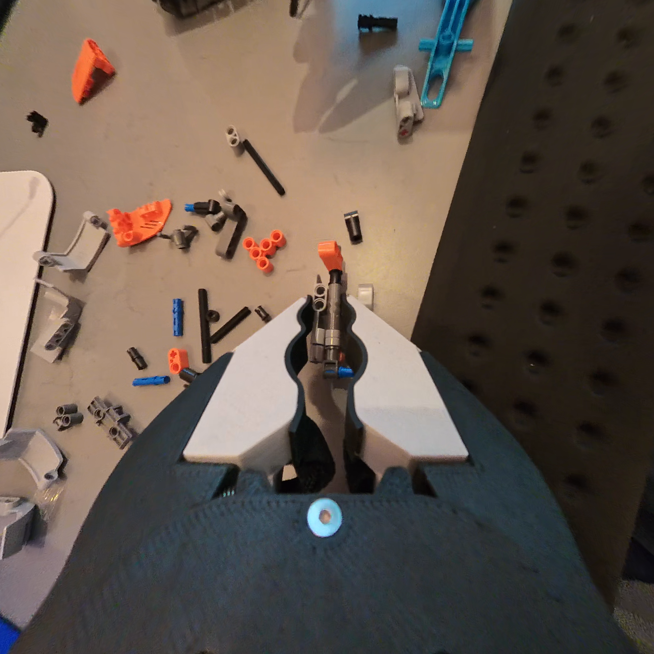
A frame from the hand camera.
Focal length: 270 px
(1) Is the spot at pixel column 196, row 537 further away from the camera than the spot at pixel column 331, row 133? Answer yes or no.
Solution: No.
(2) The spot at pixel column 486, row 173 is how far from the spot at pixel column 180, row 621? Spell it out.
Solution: One hundred seventy-six millimetres.
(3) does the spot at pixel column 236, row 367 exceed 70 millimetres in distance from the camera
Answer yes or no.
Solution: Yes.
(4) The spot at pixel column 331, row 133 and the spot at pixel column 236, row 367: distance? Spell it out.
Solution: One hundred sixty millimetres.
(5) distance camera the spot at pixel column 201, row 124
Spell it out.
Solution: One hundred ninety-two millimetres.
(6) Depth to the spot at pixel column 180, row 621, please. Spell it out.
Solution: Thirty-eight millimetres.
